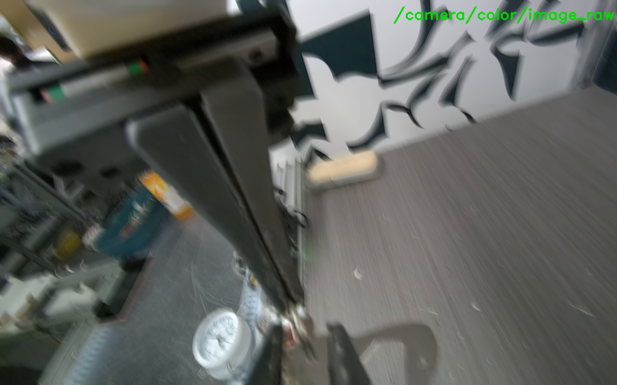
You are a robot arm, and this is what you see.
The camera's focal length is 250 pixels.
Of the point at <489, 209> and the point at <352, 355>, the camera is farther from the point at <489, 209>.
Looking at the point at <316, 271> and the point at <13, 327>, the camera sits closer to the point at <316, 271>.
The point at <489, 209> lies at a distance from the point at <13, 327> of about 112.6 centimeters.
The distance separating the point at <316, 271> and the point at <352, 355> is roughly 42.5 centimeters.
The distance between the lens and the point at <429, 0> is 53.1 centimeters.
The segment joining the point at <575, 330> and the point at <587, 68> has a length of 61.7 centimeters.
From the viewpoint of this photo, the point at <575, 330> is 31.0 centimeters away.
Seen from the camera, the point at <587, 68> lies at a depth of 59.6 centimeters.
